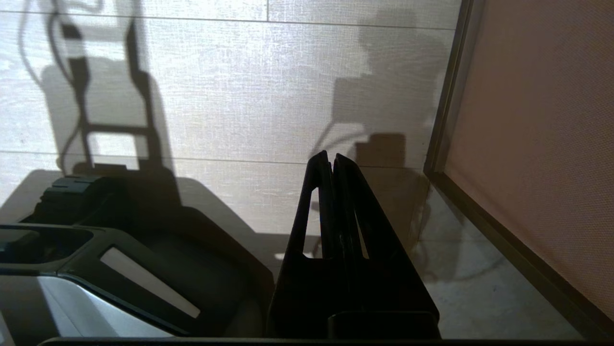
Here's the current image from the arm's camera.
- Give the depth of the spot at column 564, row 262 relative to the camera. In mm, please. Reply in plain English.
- Somewhere near 235 mm.
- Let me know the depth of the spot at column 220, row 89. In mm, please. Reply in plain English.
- Its depth is about 441 mm.
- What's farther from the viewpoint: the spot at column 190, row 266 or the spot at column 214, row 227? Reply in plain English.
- The spot at column 214, row 227, it's more distant.
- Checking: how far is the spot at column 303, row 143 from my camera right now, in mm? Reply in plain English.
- Somewhere near 470 mm.
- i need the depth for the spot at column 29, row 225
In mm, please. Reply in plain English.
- Estimated at 316 mm.
